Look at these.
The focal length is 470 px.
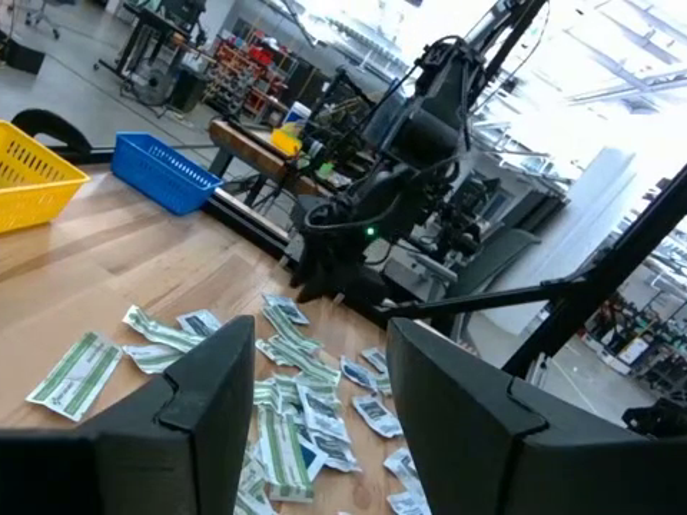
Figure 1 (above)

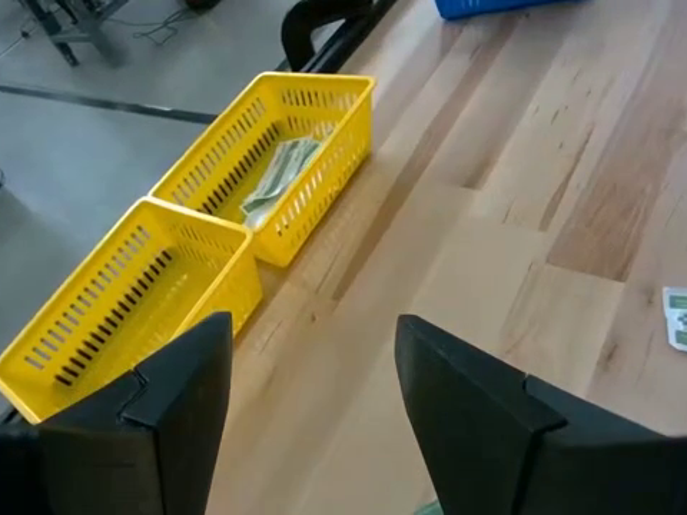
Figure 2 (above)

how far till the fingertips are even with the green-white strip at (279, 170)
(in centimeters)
27.8
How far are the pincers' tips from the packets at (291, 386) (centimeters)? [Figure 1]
35.1
